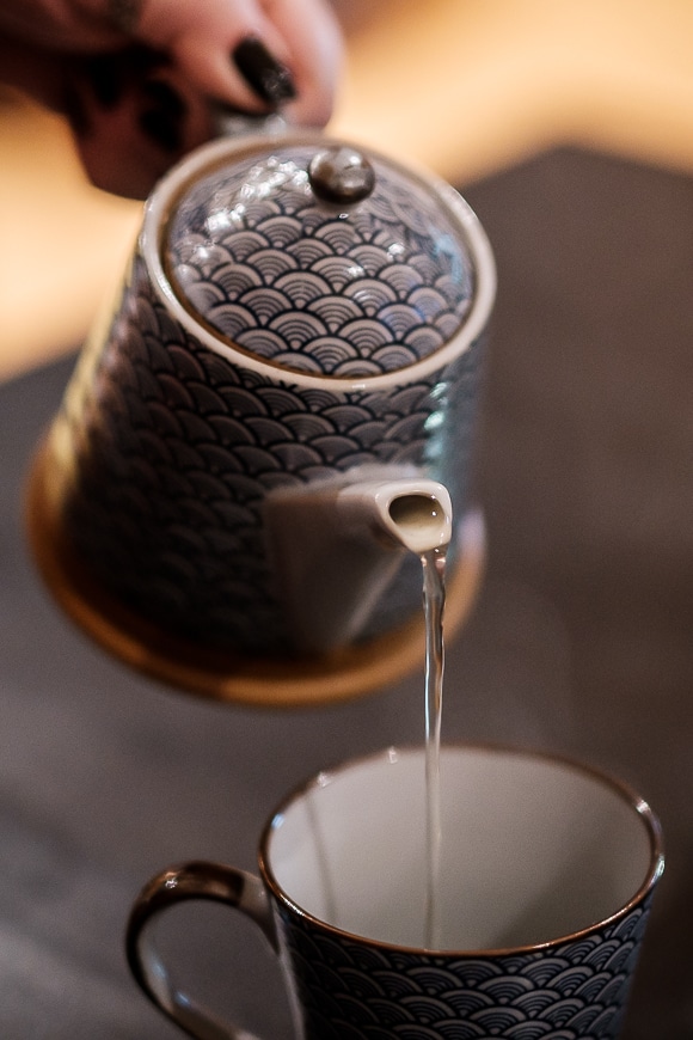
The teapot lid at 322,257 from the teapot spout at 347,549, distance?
2.6 inches
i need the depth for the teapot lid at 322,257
16.4 inches
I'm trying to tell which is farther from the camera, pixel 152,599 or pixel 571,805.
pixel 152,599
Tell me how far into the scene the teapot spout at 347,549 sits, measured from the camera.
16.7 inches
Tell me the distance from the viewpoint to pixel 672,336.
24.3 inches
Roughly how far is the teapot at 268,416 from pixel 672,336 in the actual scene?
9.4 inches
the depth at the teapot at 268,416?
16.4 inches
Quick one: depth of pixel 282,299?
16.3 inches
